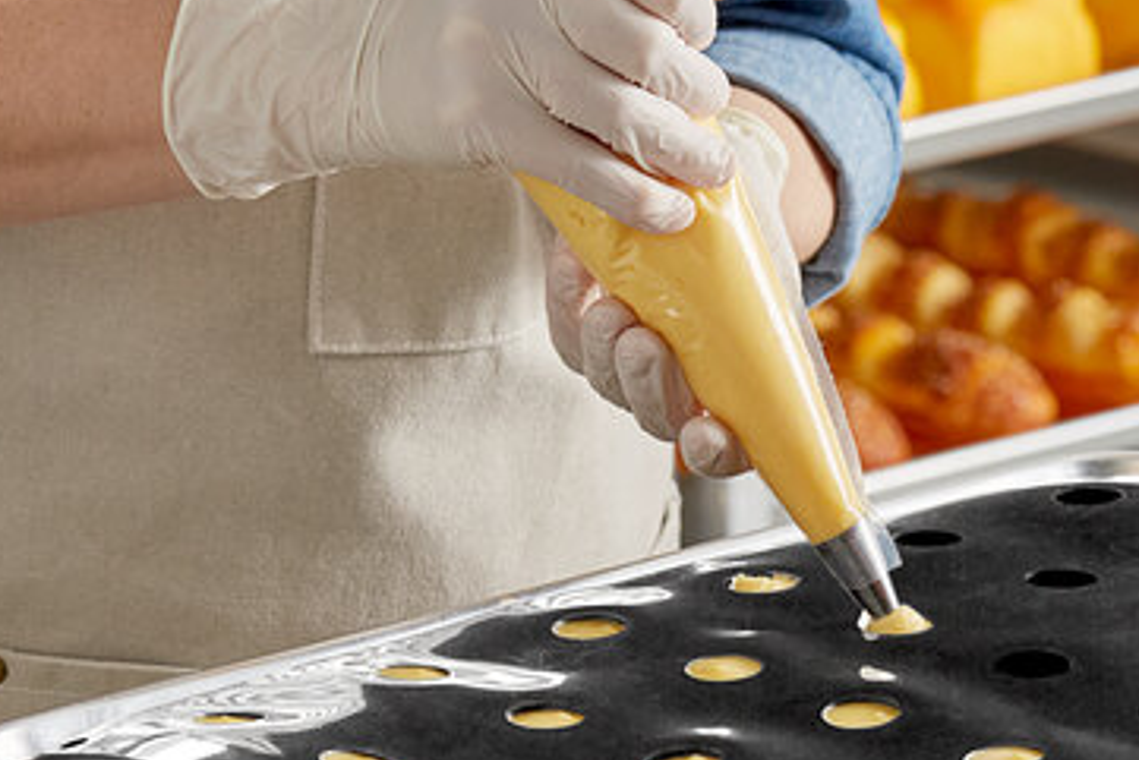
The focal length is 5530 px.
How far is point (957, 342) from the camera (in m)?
3.749
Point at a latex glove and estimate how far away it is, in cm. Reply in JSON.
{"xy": [468, 64], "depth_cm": 227.8}
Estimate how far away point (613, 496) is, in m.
2.716
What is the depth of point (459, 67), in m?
2.284
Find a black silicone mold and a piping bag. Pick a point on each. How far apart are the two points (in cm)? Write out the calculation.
Black silicone mold: pixel (1004, 657), depth ≈ 224.8 cm
Piping bag: pixel (746, 364), depth ≈ 219.2 cm
Difference across the image ≈ 15.6 cm
Depth difference = 224.8 − 219.2 = 5.6 cm
Straight-line distance = √(difference across the image² + depth difference²) = √(15.6² + 5.6²) = 16.6 cm
